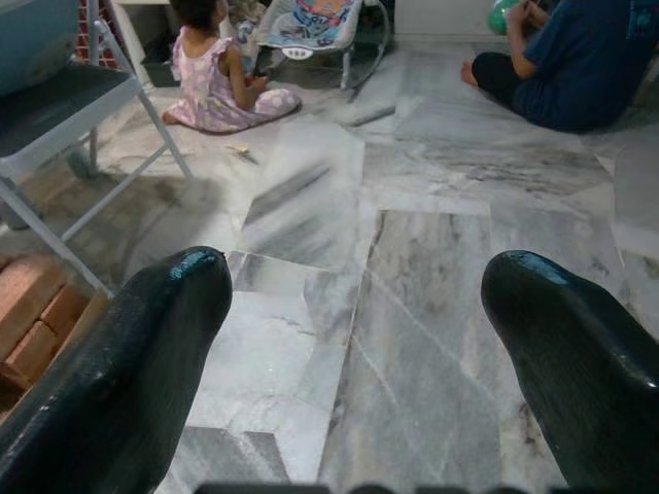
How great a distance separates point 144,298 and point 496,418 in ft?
2.823

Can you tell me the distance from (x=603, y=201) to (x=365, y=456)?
3.182 feet

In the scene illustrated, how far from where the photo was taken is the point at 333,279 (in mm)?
1031

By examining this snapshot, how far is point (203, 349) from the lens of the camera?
0.279 ft

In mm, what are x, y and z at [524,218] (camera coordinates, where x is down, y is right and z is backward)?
(-77, 528, -1144)

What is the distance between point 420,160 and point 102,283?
0.969 meters

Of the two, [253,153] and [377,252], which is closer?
[377,252]

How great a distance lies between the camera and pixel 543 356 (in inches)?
3.07

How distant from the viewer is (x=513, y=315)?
3.53 inches

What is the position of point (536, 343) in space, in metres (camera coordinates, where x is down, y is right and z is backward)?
(0.018, 0.039, -0.080)

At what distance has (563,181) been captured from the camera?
1.247 metres

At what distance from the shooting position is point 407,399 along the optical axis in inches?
32.46

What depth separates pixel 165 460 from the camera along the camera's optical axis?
0.074 m

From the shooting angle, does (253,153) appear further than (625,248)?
Yes

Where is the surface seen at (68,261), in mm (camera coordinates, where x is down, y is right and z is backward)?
(32, -565, -899)

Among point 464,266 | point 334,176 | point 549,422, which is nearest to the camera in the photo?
point 549,422

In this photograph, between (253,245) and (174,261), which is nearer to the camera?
(174,261)

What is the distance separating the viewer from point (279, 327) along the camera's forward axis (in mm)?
947

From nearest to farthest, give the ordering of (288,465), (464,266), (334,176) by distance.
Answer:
(288,465), (464,266), (334,176)

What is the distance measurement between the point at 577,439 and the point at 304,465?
0.779 metres

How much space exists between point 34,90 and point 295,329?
770mm

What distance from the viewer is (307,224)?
116.7 cm

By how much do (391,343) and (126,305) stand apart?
880 millimetres
